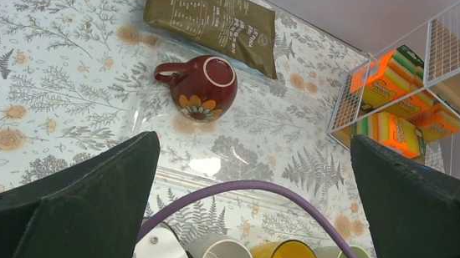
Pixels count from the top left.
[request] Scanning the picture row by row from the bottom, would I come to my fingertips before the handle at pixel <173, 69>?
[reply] yes
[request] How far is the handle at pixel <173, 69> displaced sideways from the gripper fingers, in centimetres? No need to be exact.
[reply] 13 centimetres left
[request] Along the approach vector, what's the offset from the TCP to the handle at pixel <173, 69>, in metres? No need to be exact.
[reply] roughly 0.29 metres
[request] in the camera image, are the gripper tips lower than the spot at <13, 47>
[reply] yes
